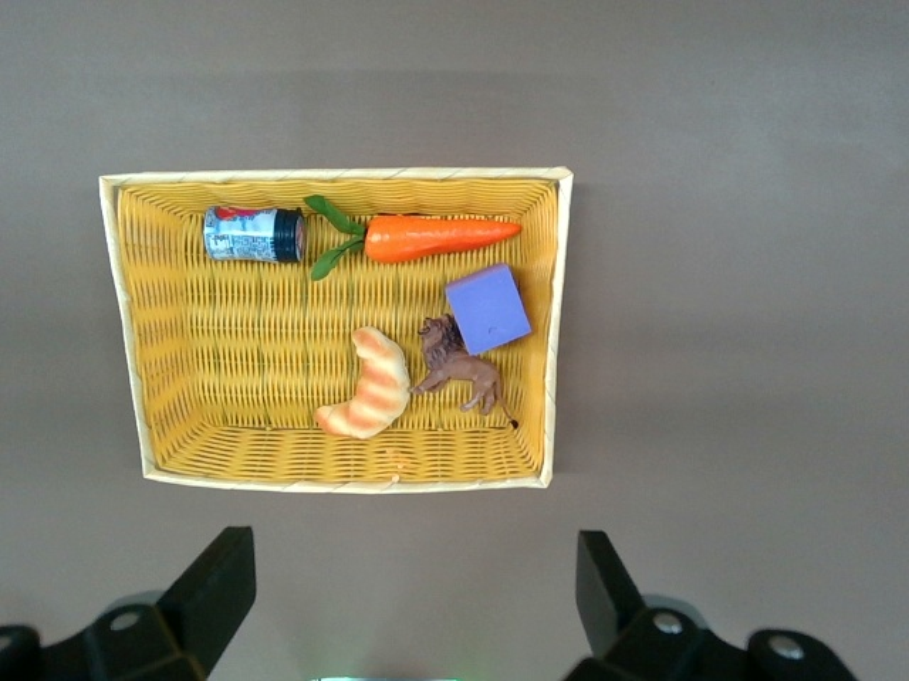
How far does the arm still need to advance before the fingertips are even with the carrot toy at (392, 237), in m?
0.339 metres
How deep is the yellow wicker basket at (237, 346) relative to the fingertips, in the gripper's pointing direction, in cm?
38.4 centimetres
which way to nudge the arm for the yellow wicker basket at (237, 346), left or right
Left
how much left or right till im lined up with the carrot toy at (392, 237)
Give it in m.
0.044 metres left
